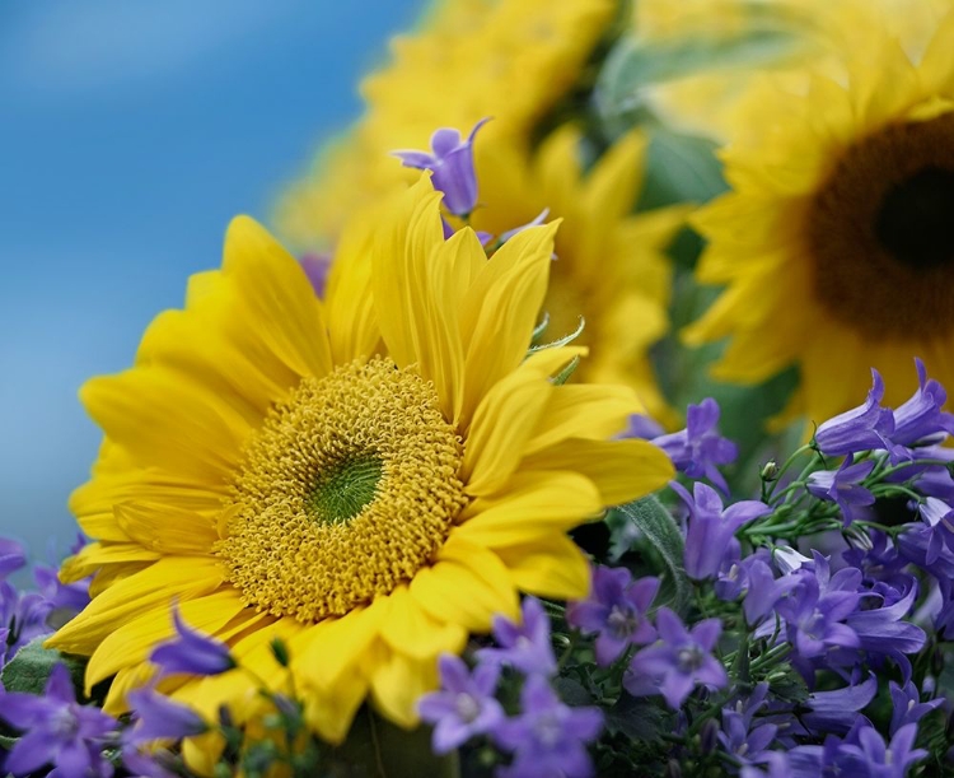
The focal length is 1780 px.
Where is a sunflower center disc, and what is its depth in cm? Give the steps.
Location: (344, 492)
Edges: (257, 606), (425, 382)
Span in pixels = sqrt((425 - 257)^2 + (606 - 382)^2) = 280 px
True span ≈ 6.0 cm
Distance from the camera = focal length * true span / span in pixels = 1780 * 6.0 / 280 = 38.1 cm
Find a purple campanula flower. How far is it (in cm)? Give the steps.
Location: (462, 703)
Edges: (440, 753), (478, 665)
Span in pixels = sqrt((478 - 440)^2 + (753 - 665)^2) = 96 px
True span ≈ 1.6 cm
Distance from the camera = focal length * true span / span in pixels = 1780 * 1.6 / 96 = 29.7 cm
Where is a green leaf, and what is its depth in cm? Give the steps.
Location: (681, 63)
Edges: (594, 96), (795, 29)
Span in pixels = sqrt((795 - 594)^2 + (96 - 29)^2) = 212 px
True span ≈ 7.0 cm
Distance from the camera = focal length * true span / span in pixels = 1780 * 7.0 / 212 = 58.8 cm
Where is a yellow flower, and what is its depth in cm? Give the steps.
Location: (345, 469)
Edges: (50, 642), (579, 346)
Span in pixels = sqrt((579 - 50)^2 + (642 - 346)^2) = 606 px
True span ≈ 12.7 cm
Distance from the camera = focal length * true span / span in pixels = 1780 * 12.7 / 606 = 37.3 cm
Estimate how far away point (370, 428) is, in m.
0.388
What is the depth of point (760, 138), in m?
0.491
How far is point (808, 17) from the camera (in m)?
0.569
